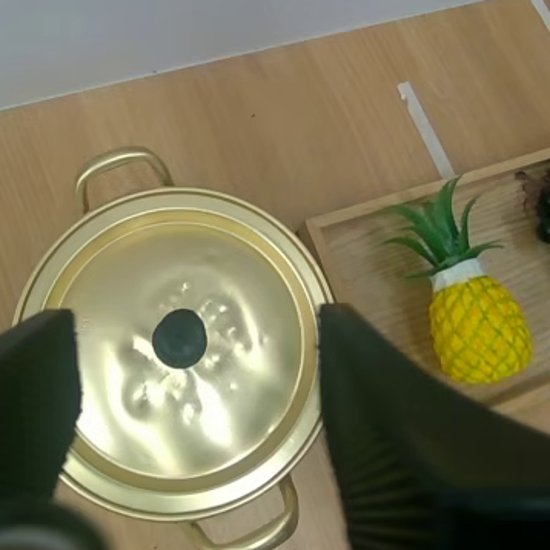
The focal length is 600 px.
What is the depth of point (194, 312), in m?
0.293
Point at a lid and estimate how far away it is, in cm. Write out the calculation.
Position in the image: (226, 281)
Endpoints: (133, 518), (208, 190)
Apparent size = √((208 - 133)² + (518 - 190)²) = 336 px
Real size ≈ 17.1 cm
Depth = focal length × real size / apparent size = 600 × 17.1 / 336 = 30.5 cm
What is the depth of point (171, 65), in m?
0.451
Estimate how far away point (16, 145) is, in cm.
41.5
